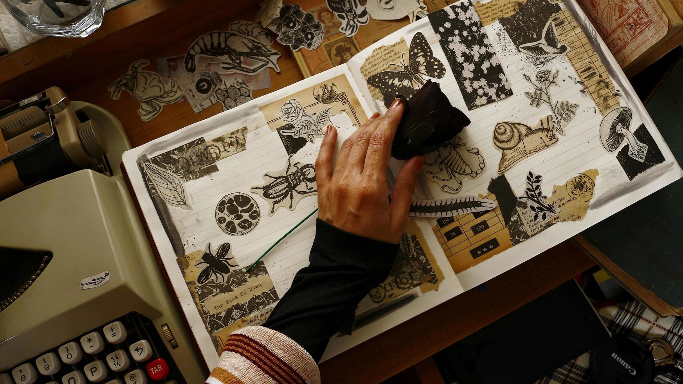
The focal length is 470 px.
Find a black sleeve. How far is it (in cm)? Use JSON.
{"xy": [330, 285], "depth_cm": 41.6}
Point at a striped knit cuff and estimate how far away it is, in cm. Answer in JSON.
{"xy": [264, 359], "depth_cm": 38.5}
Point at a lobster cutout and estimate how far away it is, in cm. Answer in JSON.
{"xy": [236, 48], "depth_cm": 52.4}
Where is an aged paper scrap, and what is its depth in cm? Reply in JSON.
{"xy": [315, 104], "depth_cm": 48.3}
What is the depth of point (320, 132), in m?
0.480
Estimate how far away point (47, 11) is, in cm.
42.8
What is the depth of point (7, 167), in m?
0.433
